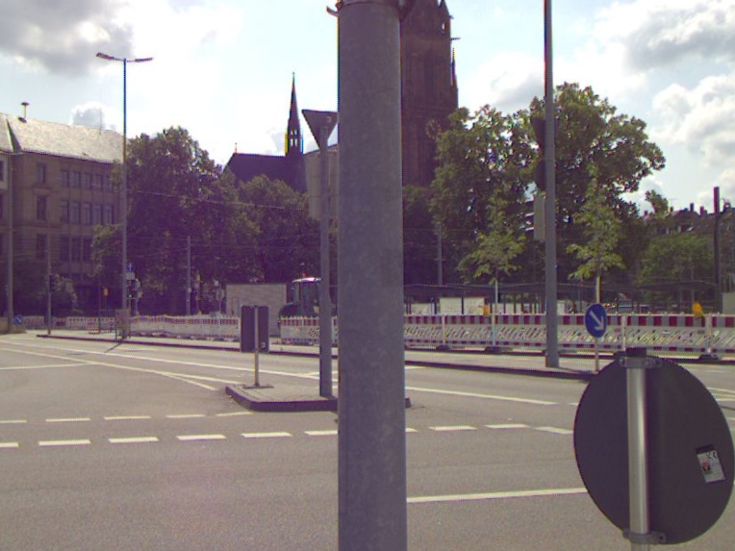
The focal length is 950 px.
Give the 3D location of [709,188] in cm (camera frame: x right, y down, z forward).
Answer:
(1630, -408, 4920)

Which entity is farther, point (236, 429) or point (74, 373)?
point (74, 373)

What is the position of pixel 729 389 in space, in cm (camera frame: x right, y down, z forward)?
(488, 150, 1399)

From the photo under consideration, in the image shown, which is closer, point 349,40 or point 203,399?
point 349,40

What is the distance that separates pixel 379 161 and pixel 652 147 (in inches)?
3360

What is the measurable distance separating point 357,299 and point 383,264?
0.41 feet

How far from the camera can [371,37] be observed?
2780 millimetres

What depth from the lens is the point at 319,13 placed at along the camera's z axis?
278cm

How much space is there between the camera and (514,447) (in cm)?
874

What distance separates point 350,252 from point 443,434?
714 cm

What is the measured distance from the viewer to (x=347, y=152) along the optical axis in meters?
2.74

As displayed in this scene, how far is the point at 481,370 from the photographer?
689 inches

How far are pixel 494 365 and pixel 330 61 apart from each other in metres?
16.1

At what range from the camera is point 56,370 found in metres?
19.5

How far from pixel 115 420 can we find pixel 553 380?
7.66m

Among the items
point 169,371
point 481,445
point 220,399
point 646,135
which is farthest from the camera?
point 646,135

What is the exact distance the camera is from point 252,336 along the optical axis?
50.9ft

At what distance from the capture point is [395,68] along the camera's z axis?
109 inches

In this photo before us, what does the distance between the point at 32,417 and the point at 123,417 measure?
1.12 m

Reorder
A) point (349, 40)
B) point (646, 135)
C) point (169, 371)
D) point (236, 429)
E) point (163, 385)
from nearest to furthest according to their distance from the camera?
point (349, 40), point (236, 429), point (163, 385), point (169, 371), point (646, 135)

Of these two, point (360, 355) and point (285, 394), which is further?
point (285, 394)

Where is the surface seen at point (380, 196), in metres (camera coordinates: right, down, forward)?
(0.03, -0.22, 2.77)

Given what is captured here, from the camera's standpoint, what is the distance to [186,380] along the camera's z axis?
16.1 m
